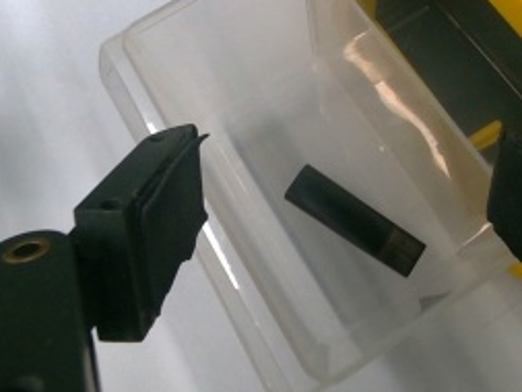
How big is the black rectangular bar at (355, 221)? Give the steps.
Real size ≈ 6.0 cm
Endpoints: (294, 179), (415, 262)
Apparent size = √((415 − 294)² + (262 − 179)²) = 147 px
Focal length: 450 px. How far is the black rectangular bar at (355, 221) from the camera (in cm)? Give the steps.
Depth = focal length × real size ÷ apparent size = 450 × 6.0 ÷ 147 = 18.4 cm
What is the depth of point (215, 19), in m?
0.16
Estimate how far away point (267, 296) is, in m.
0.11
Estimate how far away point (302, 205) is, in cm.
19.1
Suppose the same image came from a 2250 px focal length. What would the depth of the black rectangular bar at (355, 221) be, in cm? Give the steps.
Depth = focal length × real size ÷ apparent size = 2250 × 6.0 ÷ 147 = 91.8 cm
